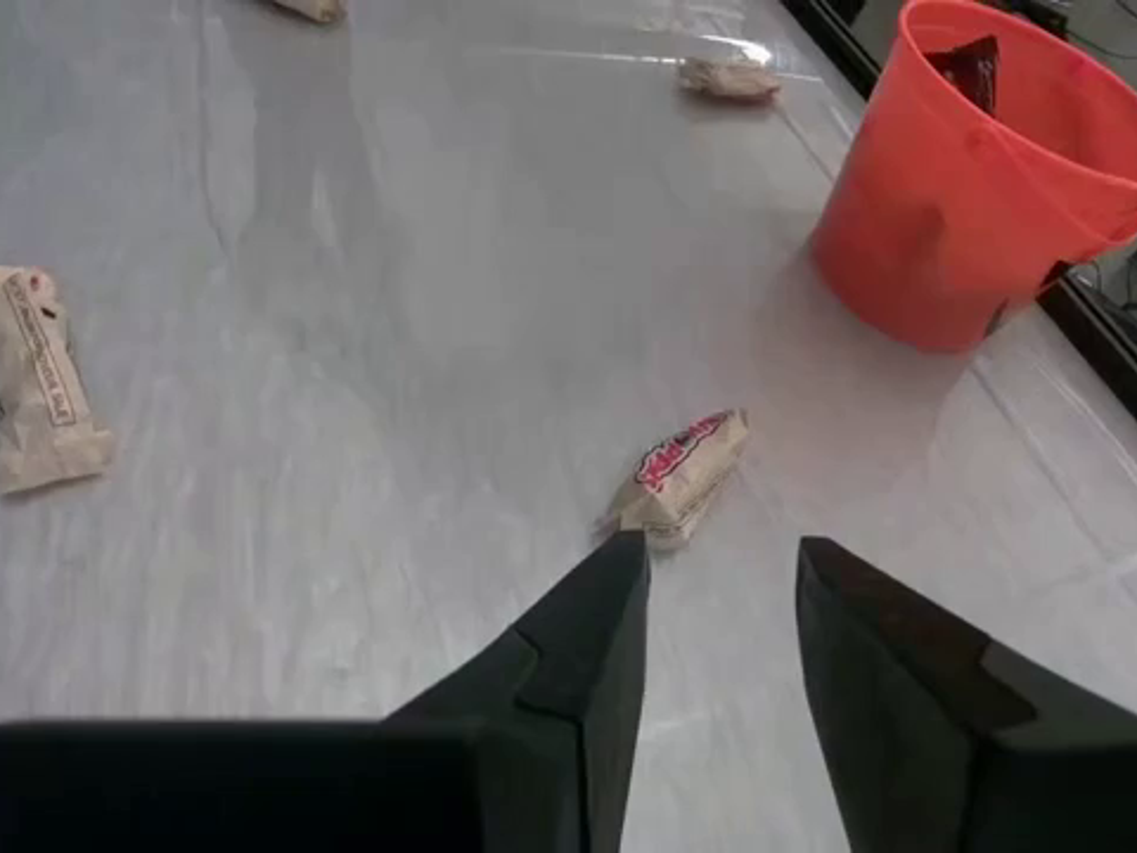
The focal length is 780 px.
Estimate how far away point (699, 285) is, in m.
0.358
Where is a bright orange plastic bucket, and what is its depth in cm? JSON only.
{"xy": [979, 197], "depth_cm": 31.1}
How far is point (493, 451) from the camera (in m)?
0.267
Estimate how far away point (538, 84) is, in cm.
42.2
